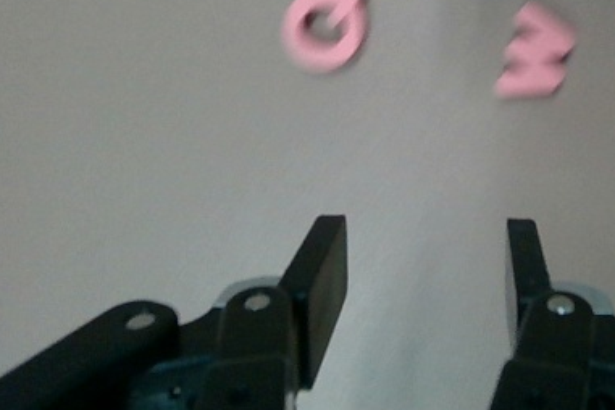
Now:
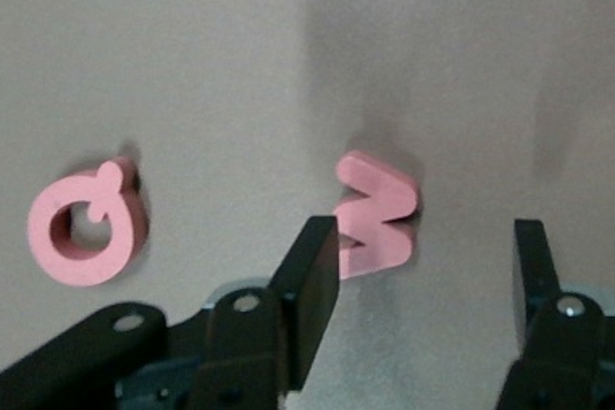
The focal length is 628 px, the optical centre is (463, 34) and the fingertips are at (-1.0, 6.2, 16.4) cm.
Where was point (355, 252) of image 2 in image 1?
[522, 76]
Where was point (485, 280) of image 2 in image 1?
[610, 117]
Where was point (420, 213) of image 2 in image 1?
[571, 57]
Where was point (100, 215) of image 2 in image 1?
[340, 18]
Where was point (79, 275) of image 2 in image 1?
[317, 61]
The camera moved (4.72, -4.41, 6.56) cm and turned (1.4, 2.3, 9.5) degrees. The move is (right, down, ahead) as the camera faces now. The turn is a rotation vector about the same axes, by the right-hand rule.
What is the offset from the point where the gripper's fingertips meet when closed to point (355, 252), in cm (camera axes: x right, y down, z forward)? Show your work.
Same point in image 1: (522, 76)
Lens distortion: small
Without the rotation = (522, 76) rotated by (-1.4, -2.3, -9.5) degrees = (504, 83)
Disparity in y = 83 - 252 = -169 px
Pixels from centre = 83 - 34 = 49 px
Depth = (focal length × move down - pixels from centre × move ahead) / disparity = (628 × (-4.41) - 49 × 6.56) / (-169) = (-2769.48 - 321.44) / (-169) = -3090.92 / (-169) = 18.3 cm
Right of the camera = (x - centre x) × depth / focal length = (355 - 463) × 18.3 / 628 = -3.1 cm
Down from the camera = (y - centre y) × depth / focal length = (252 - 34) × 18.3 / 628 = 6.4 cm
From the fingertips = (right, down, depth) - fingertips = (-3.1, 6.4, 18.3) - (-1.0, 6.2, 16.4) = (-2.1, 0.2, 1.9) cm
Between the fingers? no
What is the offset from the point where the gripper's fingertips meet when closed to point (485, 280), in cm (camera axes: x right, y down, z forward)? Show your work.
Same point in image 1: (610, 117)
Lens distortion: small
Without the rotation = (610, 117) rotated by (-1.4, -2.3, -9.5) degrees = (597, 109)
Disparity in y = 109 - 280 = -171 px
Pixels from centre = 109 - 34 = 75 px
Depth = (focal length × move down - pixels from centre × move ahead) / disparity = (628 × (-4.41) - 75 × 6.56) / (-171) = (-2769.48 - 492) / (-171) = -3261.48 / (-171) = 19.1 cm
Right of the camera = (x - centre x) × depth / focal length = (485 - 463) × 19.1 / 628 = 0.7 cm
Down from the camera = (y - centre y) × depth / focal length = (280 - 34) × 19.1 / 628 = 7.5 cm
From the fingertips = (right, down, depth) - fingertips = (0.7, 7.5, 19.1) - (-1.0, 6.2, 16.4) = (1.7, 1.3, 2.7) cm
Between the fingers? no
